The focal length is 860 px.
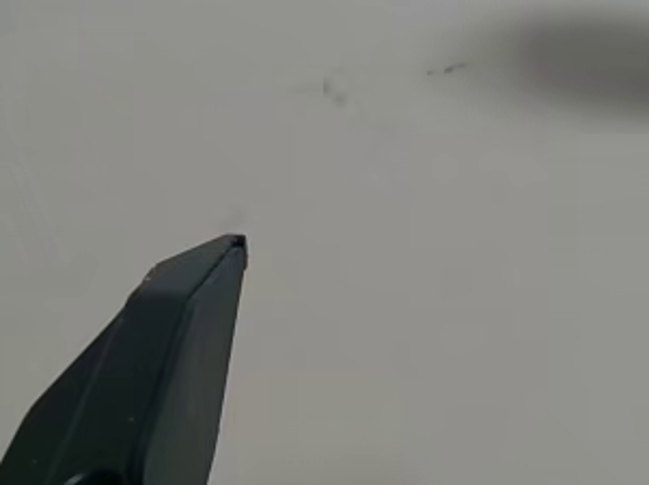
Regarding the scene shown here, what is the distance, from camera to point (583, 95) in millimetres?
334

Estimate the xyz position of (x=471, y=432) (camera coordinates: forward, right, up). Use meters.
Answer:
(0.218, 0.038, -0.049)

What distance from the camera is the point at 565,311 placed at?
0.803 feet

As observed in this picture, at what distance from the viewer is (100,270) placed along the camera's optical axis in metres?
0.276

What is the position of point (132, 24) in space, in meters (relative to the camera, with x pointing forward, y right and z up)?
(0.407, -0.089, 0.102)

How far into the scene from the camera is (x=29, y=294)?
273mm

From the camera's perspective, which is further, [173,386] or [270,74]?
[270,74]

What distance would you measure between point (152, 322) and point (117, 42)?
320mm

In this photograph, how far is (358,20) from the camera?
39.7cm

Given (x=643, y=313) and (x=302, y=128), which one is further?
(x=302, y=128)

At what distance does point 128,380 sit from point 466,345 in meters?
0.160

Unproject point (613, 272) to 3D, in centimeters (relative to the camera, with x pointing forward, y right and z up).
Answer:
(25.5, 8.9, -0.9)

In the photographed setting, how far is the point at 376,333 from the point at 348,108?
0.118 metres

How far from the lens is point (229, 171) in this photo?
1.021ft

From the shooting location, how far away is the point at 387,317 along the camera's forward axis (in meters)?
0.250

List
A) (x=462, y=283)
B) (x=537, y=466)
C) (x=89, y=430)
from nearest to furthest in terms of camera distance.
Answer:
(x=89, y=430) → (x=537, y=466) → (x=462, y=283)

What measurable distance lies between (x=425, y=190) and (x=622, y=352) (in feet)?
0.303

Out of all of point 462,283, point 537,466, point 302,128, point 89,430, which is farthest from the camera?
point 302,128

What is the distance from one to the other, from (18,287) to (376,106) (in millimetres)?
146

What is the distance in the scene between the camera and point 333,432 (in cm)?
22.3

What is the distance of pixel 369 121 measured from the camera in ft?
1.071

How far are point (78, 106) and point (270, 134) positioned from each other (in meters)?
0.086

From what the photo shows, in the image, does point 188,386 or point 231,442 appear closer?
point 188,386
